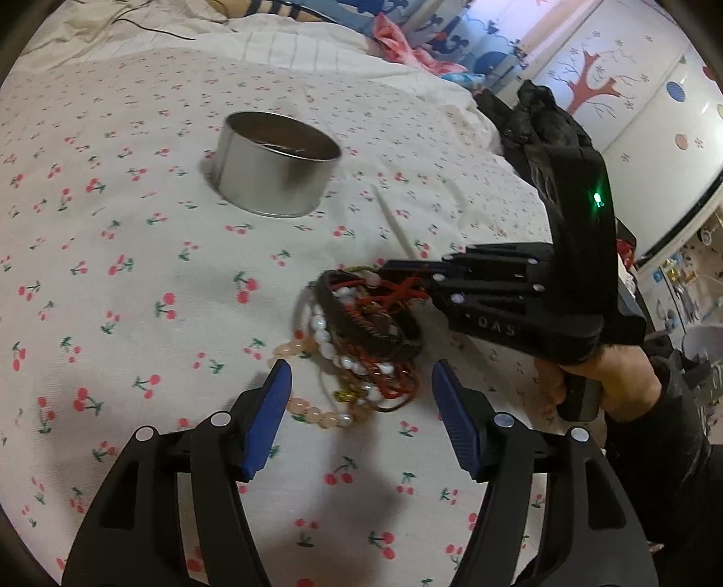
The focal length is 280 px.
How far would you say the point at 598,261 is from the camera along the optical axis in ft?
0.31

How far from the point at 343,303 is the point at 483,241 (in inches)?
10.26

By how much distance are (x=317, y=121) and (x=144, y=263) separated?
272mm

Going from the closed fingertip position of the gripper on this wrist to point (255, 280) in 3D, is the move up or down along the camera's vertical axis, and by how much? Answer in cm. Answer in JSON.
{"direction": "up", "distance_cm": 4.3}

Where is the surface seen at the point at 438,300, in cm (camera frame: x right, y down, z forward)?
(4.7, 0.3, 16.1)

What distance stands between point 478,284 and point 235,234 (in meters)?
0.15

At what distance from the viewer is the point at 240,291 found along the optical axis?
0.15 meters

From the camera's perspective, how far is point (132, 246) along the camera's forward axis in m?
0.12

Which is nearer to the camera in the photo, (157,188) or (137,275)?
(137,275)

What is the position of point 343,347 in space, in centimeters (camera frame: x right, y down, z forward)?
(-0.9, 2.8, 14.7)

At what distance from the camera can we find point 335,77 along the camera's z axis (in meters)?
0.42

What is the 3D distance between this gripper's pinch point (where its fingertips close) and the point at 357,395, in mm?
25

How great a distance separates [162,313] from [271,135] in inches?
7.39

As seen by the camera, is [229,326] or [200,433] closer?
[200,433]

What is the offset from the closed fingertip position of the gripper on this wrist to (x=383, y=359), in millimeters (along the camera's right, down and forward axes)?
(14, 0, 19)

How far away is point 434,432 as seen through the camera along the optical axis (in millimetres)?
144

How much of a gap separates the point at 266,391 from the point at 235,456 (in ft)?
0.12

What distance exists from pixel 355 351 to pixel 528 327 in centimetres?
8.9

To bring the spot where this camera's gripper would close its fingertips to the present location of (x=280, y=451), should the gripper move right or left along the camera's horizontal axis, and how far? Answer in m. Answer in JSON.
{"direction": "left", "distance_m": 0.034}

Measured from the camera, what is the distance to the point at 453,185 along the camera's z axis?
0.34m

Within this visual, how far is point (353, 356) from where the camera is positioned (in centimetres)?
14.7

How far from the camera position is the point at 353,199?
235 mm

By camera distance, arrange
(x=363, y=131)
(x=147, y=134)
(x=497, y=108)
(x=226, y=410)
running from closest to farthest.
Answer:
(x=226, y=410) < (x=147, y=134) < (x=363, y=131) < (x=497, y=108)

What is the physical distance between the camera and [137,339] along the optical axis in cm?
10.4

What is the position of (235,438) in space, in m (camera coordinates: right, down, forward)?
(-0.037, 0.043, 0.070)

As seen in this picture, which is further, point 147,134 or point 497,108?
point 497,108

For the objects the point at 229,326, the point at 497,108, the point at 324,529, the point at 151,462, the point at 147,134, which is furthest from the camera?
the point at 497,108
